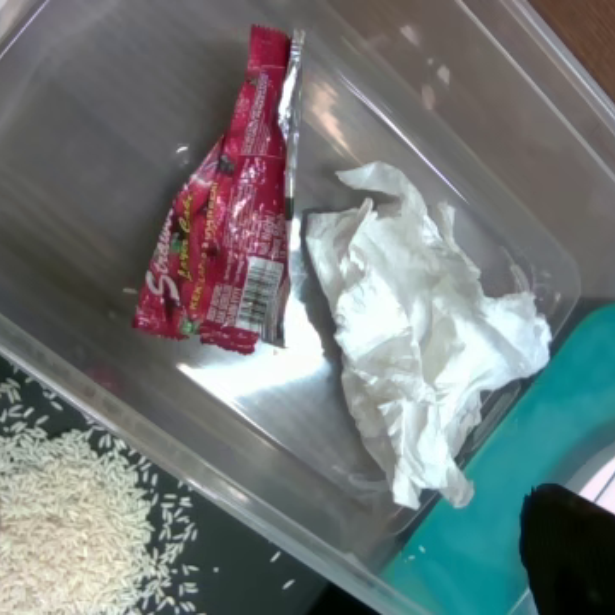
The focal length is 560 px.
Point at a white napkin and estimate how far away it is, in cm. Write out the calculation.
Location: (438, 342)
Edge pixels: (343, 353), (533, 304)
Size in the image = √((533 - 343)² + (353 - 304)²) = 196 px
Physical size ≈ 9.2 cm
Distance from the camera = focal length × physical size / size in the image = 560 × 9.2 / 196 = 26.3 cm
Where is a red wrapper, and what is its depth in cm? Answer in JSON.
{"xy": [214, 291], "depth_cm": 25.2}
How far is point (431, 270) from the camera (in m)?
0.254
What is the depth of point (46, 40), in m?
0.242
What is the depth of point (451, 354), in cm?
25.5
